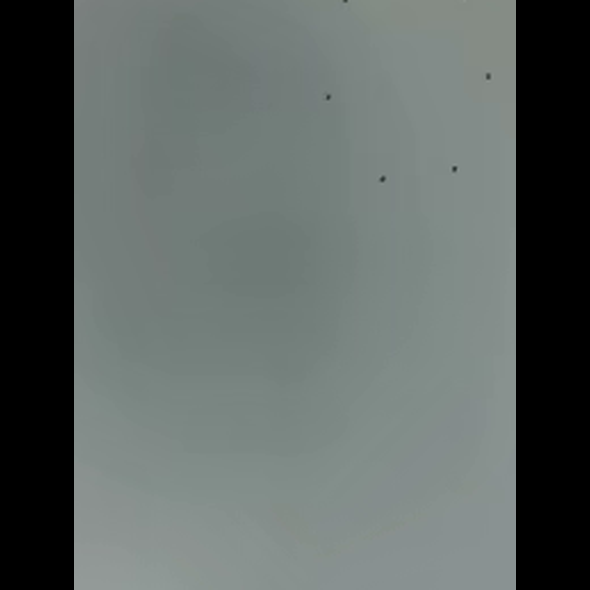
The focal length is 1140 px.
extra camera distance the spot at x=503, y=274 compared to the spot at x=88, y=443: 12.2 centimetres
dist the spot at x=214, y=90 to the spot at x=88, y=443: 13.5 centimetres
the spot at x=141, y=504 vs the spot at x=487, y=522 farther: the spot at x=487, y=522
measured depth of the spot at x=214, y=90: 42.6 centimetres
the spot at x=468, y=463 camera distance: 52.1 centimetres
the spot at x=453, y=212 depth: 50.6 centimetres
